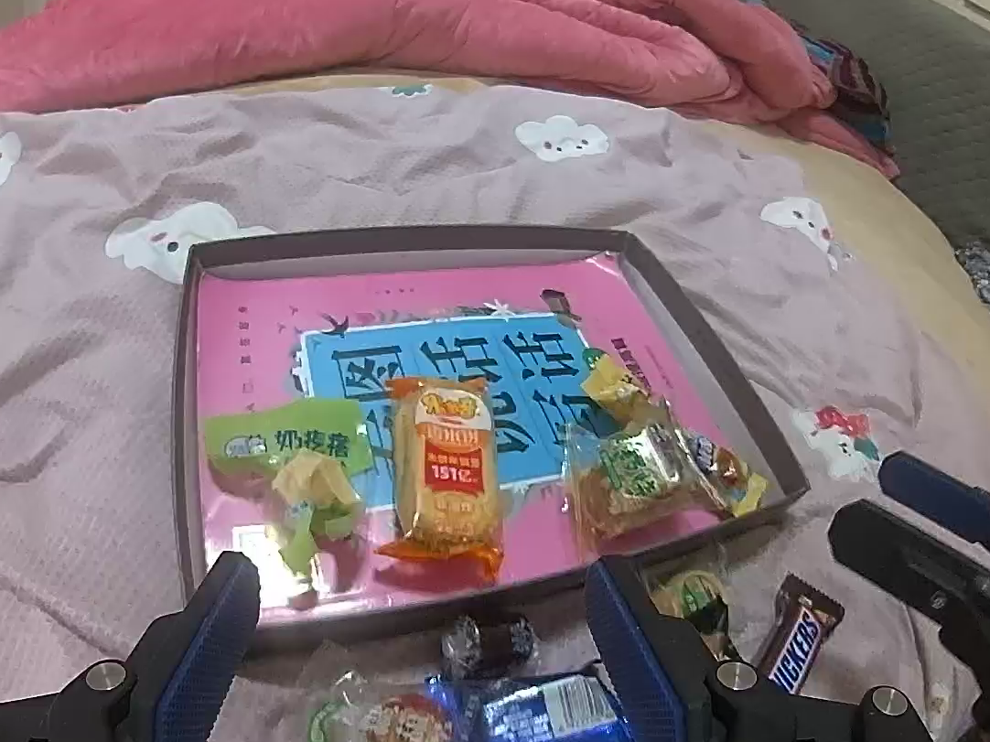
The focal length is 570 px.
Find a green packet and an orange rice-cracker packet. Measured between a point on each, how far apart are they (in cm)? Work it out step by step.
Green packet: at (258, 441), depth ≈ 23.6 cm
Orange rice-cracker packet: at (446, 478), depth ≈ 22.7 cm
Gap across the image ≈ 8.2 cm
Depth gap = 23.6 - 22.7 = 0.9 cm
Distance = sqrt(gap across the image^2 + depth gap^2) = sqrt(8.2^2 + 0.9^2) = 8.2 cm
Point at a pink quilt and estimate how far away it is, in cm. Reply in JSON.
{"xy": [574, 40], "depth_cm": 65.5}
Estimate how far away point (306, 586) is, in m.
0.214
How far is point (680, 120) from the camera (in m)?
0.569
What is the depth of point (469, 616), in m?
0.203
